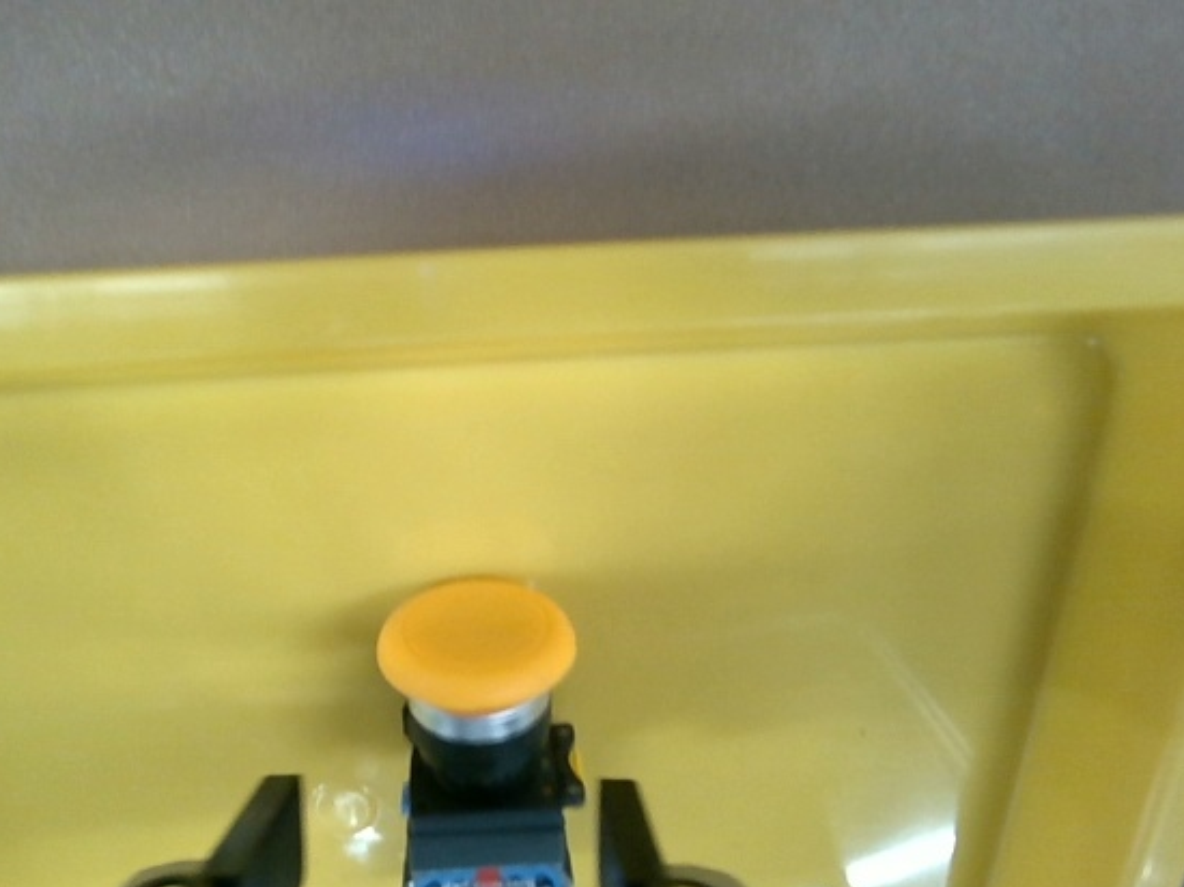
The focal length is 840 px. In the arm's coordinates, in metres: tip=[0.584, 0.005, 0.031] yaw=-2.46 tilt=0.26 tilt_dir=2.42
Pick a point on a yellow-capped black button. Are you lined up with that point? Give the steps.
Yellow-capped black button: pixel (481, 743)
Spot straight below the gripper: (456, 808)
Error right in the image: about 0.005 m
Error up in the image: about 0.016 m
Image right, in the arm's axes = (cos(yaw), sin(yaw)) = (cos(-2.46), sin(-2.46)) = (-0.777, -0.630)
Image up, in the arm's axes = (-sin(yaw), cos(yaw)) = (0.630, -0.777)
Move = error right * image right + error up * image up = 0.005 * (-0.777, -0.630) + 0.016 * (0.630, -0.777) = (0.006, -0.016) m
New position = tip + move = (0.584, 0.005) + (0.006, -0.016) = (0.590, -0.011) m
Distance to move = sqrt(0.006^2 + (-0.016)^2) = 0.017 m
Lined up (within 0.02 m)? 0.017 < 0.02, so yes
